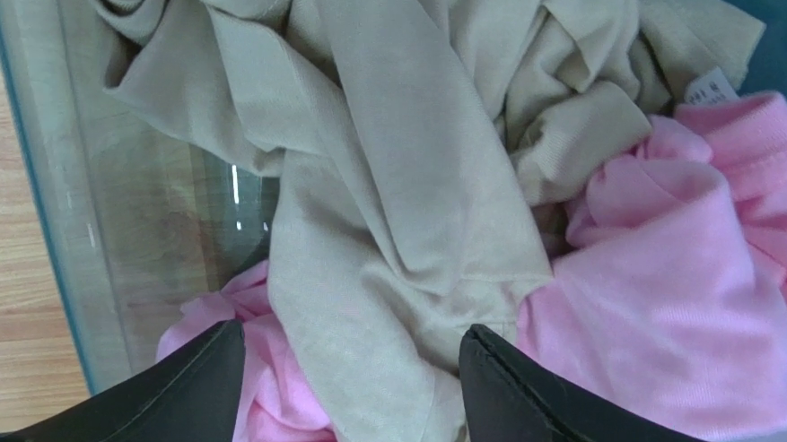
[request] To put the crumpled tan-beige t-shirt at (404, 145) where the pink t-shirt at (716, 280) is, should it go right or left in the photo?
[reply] Right
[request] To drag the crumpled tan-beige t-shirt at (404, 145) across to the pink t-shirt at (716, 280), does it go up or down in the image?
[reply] Down
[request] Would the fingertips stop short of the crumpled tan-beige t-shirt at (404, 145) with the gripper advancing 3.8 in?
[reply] No
